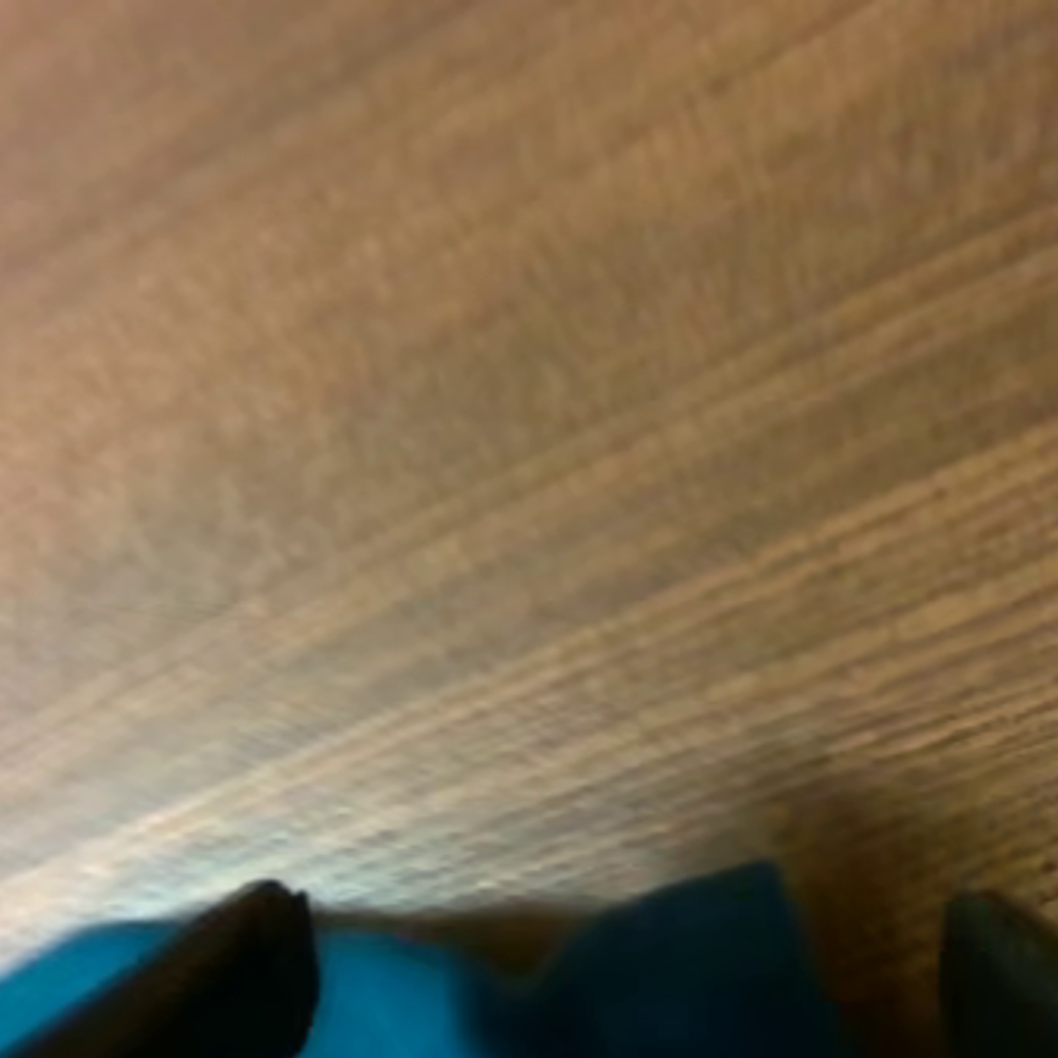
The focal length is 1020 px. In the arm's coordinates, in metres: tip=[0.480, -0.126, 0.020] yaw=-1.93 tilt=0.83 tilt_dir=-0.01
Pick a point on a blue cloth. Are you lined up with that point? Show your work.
Blue cloth: at (671, 1028)
Spot straight below the gripper: (710, 930)
Offset right in the image ≈ -0.005 m
Offset up in the image ≈ -0.010 m
Image right, in the arm's axes = (cos(yaw), sin(yaw)) = (cos(-1.93), sin(-1.93)) = (-0.352, -0.936)
Image up, in the arm's axes = (-sin(yaw), cos(yaw)) = (0.936, -0.352)
Move = offset right × image right + offset up × image up = -0.005 × (-0.352, -0.936) + (-0.010) × (0.936, -0.352) = (-0.008, 0.008) m
Goal = tip + move = (0.480, -0.126) + (-0.008, 0.008) = (0.472, -0.118) m
Length of the move = √((-0.008)² + 0.008²) = 0.011 m
Lined up (within 0.02 m)? 0.011 < 0.02, so yes
